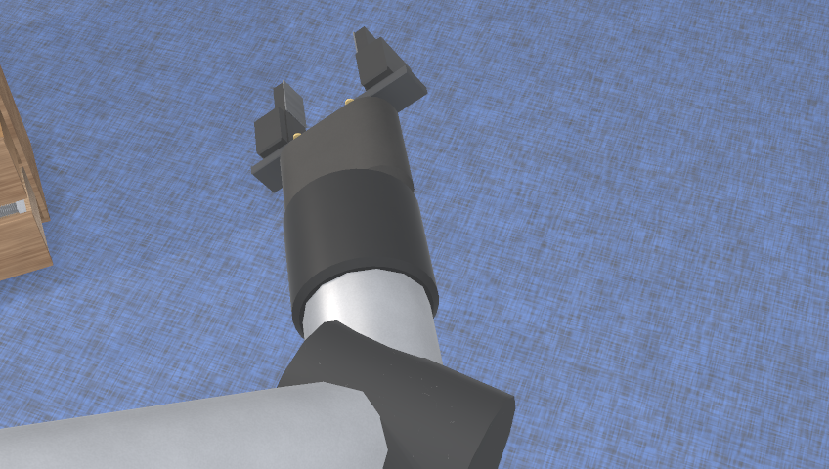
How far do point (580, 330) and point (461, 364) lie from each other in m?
0.204

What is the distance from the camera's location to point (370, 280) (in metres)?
0.504

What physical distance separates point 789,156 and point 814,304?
0.321 metres

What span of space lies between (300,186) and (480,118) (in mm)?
1640

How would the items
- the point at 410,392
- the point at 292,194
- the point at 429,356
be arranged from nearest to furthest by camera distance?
the point at 410,392
the point at 429,356
the point at 292,194

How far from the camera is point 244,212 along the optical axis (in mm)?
2068

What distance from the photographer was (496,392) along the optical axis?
46.7 cm

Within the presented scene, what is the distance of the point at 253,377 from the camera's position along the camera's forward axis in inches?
73.54

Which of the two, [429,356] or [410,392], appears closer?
[410,392]

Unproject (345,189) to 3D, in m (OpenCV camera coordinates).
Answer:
(-0.031, -0.021, 0.538)

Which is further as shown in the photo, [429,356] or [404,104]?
[404,104]

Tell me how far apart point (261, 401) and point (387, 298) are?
0.298ft

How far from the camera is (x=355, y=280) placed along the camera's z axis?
505 millimetres

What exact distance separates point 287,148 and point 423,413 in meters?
0.209

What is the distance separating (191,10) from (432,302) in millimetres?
1967

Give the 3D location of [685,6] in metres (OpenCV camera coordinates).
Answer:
(0.546, -0.460, 2.387)

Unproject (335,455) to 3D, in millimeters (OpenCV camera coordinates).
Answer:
(-28, 80, 426)

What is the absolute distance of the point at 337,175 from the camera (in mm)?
546

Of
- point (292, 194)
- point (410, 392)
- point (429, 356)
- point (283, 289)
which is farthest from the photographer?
point (283, 289)

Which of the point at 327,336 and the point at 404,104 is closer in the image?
the point at 327,336

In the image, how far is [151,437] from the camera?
386 millimetres

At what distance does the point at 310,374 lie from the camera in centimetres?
45.6

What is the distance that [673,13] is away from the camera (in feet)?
7.792
